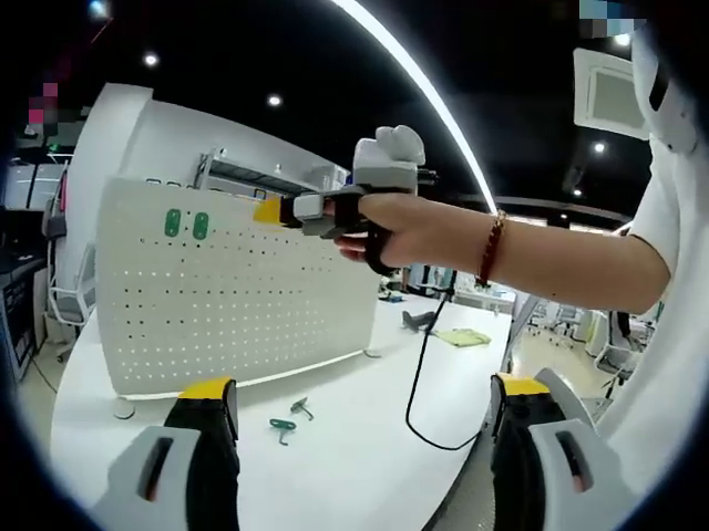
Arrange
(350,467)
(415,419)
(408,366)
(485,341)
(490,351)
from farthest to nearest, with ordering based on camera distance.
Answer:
1. (485,341)
2. (490,351)
3. (408,366)
4. (415,419)
5. (350,467)

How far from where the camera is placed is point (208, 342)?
34.6cm

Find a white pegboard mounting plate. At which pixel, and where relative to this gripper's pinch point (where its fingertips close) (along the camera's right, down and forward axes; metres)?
[233,300], offset (-0.231, 0.004, 0.257)

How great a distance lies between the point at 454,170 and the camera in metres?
4.10

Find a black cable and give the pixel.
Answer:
(417, 383)

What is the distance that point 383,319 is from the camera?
1.18 m

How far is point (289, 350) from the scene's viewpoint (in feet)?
1.63

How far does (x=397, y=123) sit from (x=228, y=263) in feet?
10.96

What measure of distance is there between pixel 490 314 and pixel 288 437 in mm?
1719

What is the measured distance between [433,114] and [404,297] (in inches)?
95.62

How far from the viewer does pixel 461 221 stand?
17.5 cm

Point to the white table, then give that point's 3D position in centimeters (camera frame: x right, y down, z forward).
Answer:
[355,465], at (-0.8, 28.5, 25.6)

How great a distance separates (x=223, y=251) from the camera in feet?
1.16

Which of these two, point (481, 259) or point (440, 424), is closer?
point (481, 259)

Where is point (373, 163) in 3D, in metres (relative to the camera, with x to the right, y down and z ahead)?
(0.013, -0.104, 0.210)

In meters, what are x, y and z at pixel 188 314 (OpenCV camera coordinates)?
(-0.292, 0.075, 0.315)

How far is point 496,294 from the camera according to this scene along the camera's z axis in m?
3.34

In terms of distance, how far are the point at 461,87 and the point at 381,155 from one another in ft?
8.98

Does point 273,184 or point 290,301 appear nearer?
point 290,301

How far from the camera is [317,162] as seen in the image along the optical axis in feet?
11.24
